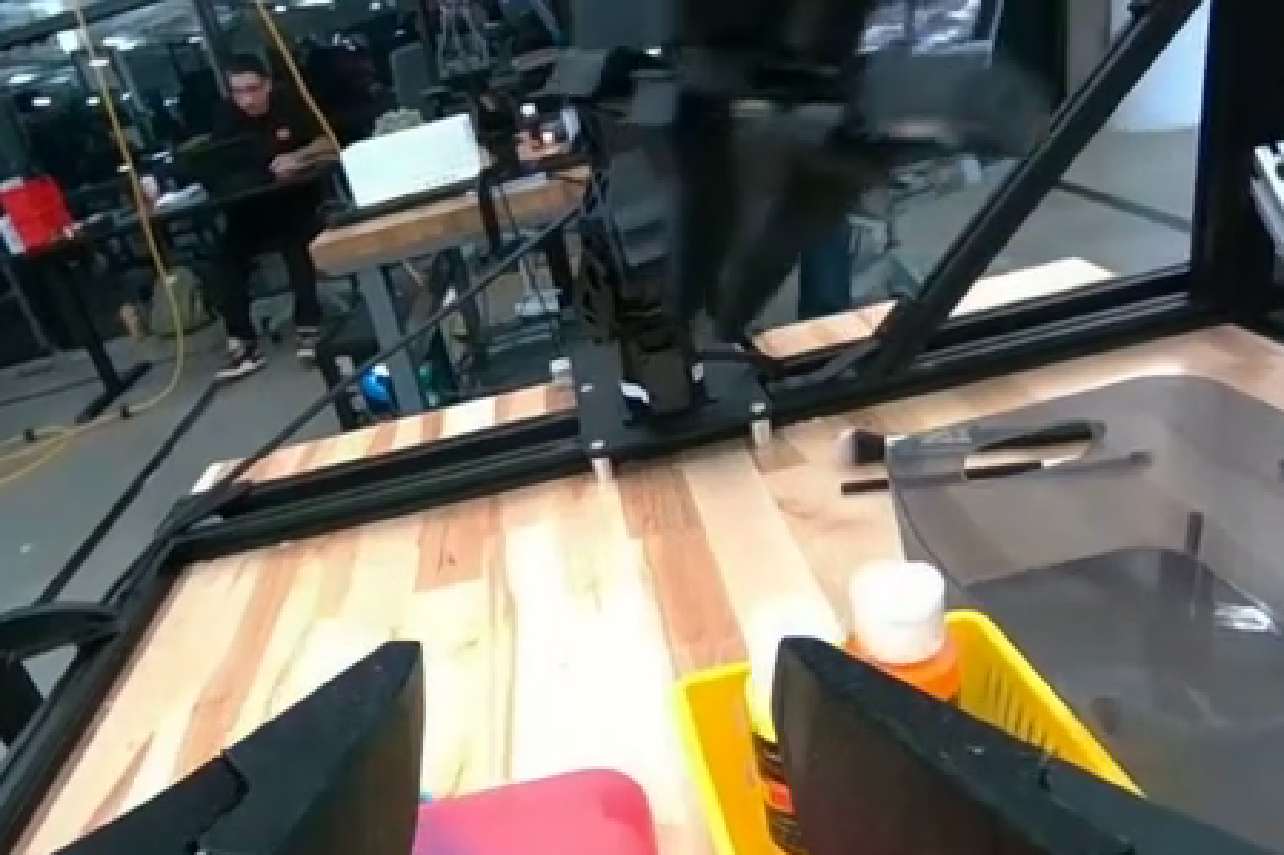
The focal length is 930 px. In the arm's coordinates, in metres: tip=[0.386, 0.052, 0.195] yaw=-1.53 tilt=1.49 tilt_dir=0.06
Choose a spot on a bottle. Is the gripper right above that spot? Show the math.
Bottle: pixel (896, 590)
Where the gripper would land: below the image
Offset right in the image ~ 0.077 m
Offset up in the image ~ 0.153 m
Image right, in the arm's axes = (cos(yaw), sin(yaw)) = (cos(-1.53), sin(-1.53)) = (0.041, -0.999)
Image up, in the arm's axes = (-sin(yaw), cos(yaw)) = (0.999, 0.041)
Move = offset right * image right + offset up * image up = 0.077 * (0.041, -0.999) + 0.153 * (0.999, 0.041) = (0.156, -0.071) m
Goal = tip + move = (0.386, 0.052) + (0.156, -0.071) = (0.542, -0.019) m
Distance to move = sqrt(0.156**2 + (-0.071)**2) = 0.171 m
Lined up (within 0.02 m)? 0.171 >= 0.02, so no
